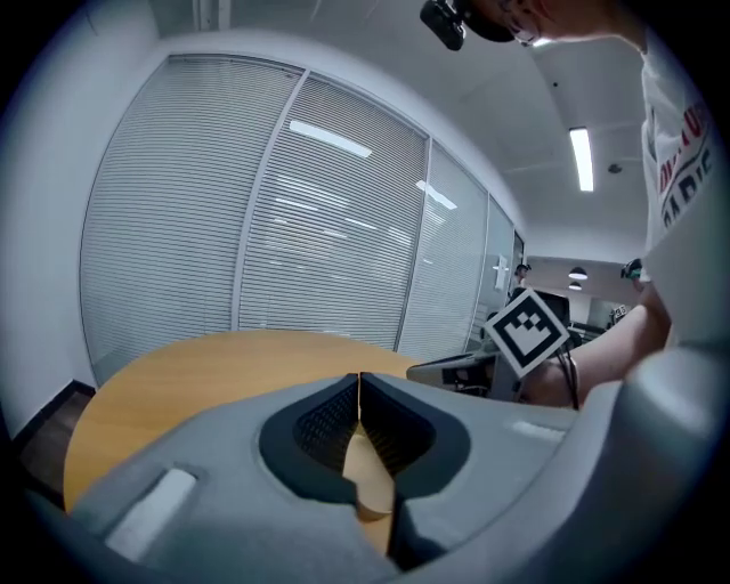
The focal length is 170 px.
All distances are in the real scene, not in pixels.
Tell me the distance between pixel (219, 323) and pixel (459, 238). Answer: Around 76.1 inches.
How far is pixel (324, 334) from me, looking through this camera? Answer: Around 33.1 inches.
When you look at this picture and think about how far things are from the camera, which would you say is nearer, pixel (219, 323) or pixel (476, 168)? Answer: Pixel (219, 323).
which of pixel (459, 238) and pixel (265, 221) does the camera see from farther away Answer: Pixel (459, 238).
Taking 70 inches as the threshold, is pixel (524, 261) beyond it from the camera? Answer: Yes.
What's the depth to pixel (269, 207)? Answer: Around 30.0 inches.
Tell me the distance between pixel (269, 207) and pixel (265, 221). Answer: Around 3.2 inches.
